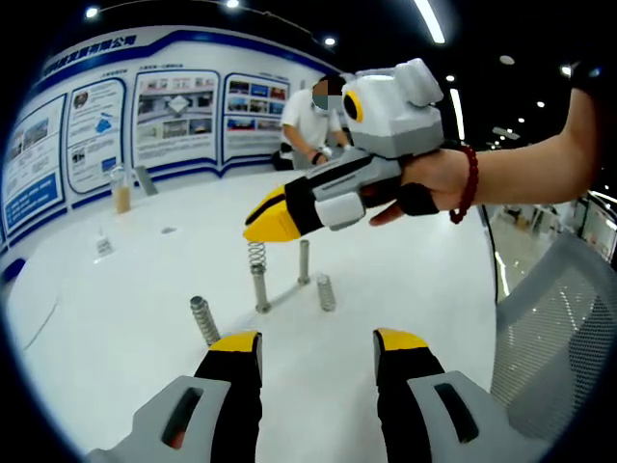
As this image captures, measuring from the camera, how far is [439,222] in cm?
52.1

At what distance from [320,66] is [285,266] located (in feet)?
11.476

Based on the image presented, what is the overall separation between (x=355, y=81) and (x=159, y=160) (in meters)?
2.146

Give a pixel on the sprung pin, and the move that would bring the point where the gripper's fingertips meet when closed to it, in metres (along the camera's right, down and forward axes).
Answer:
(203, 319), offset (-0.095, 0.011, 0.027)

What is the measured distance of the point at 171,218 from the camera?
465 millimetres

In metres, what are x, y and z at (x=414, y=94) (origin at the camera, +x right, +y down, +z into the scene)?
(0.067, -0.096, 0.101)

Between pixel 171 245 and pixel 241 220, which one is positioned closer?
pixel 171 245

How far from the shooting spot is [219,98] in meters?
1.673

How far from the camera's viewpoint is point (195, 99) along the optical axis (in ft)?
4.852

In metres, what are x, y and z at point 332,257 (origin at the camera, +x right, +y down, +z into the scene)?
(0.030, 0.033, 0.328)

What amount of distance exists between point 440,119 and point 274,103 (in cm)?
270.3

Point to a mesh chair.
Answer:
(559, 338)

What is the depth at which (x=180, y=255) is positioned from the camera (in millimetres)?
302

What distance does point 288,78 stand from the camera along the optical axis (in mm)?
2176

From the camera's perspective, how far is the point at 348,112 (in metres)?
0.143

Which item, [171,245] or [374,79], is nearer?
[374,79]

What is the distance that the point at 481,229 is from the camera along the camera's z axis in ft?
1.648

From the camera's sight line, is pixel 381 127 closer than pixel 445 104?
Yes

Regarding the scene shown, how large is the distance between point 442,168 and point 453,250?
1.023 ft
